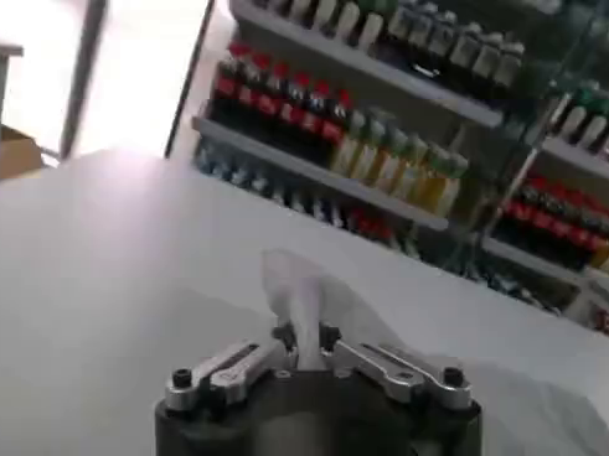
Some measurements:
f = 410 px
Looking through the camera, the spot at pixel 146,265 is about 0.31m away.
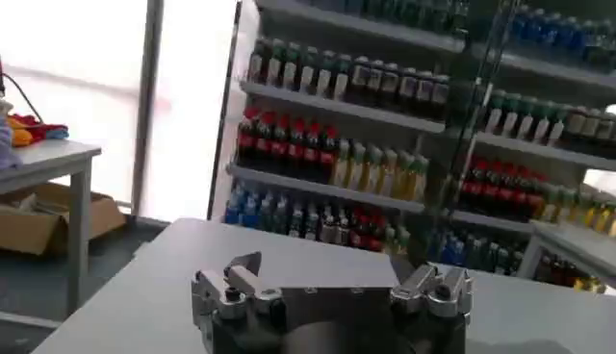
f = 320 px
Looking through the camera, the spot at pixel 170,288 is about 0.41m away.
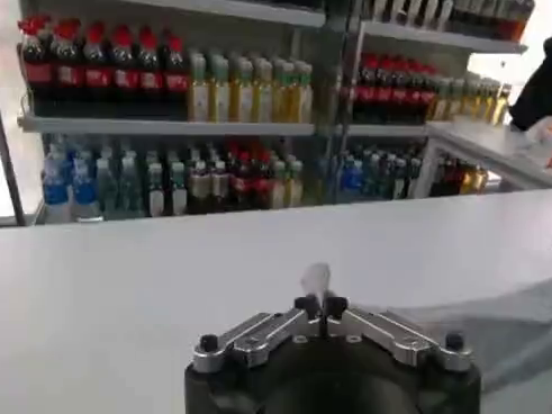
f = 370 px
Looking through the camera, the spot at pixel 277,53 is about 1.53m away.
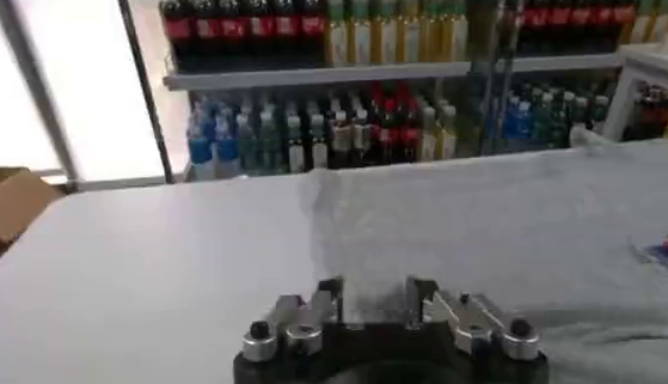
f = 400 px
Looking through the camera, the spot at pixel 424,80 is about 1.37m away.
